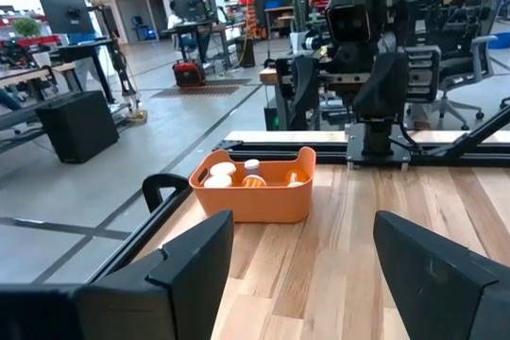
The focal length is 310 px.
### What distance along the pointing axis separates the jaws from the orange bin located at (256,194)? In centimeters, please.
It's 32.5cm.

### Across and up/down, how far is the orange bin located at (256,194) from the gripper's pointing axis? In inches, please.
Move the gripper 1.9in to the left and 5.2in down.

